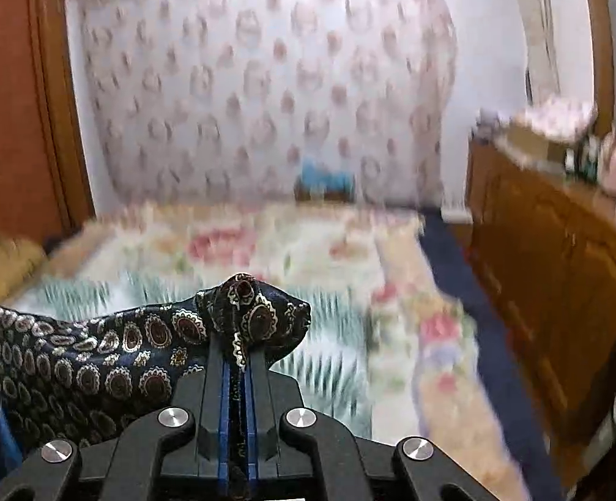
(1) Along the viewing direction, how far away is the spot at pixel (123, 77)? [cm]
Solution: Roughly 203.2 cm.
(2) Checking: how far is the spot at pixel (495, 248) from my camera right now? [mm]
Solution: 1893 mm.
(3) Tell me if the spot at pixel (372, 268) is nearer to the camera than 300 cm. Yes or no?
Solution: yes
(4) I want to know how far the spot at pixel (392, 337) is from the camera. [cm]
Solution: Somewhere near 93.6 cm.
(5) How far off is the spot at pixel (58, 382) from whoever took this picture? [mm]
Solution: Close to 115 mm.
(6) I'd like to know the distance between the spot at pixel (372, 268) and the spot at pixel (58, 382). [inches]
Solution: Approximately 46.3 in.
